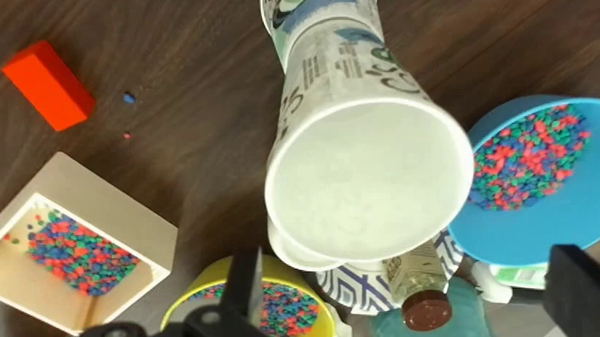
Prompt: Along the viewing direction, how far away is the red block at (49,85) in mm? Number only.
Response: 403

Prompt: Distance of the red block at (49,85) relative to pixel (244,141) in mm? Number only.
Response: 162

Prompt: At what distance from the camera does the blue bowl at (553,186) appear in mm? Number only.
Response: 537

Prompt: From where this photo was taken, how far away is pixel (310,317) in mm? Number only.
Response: 579

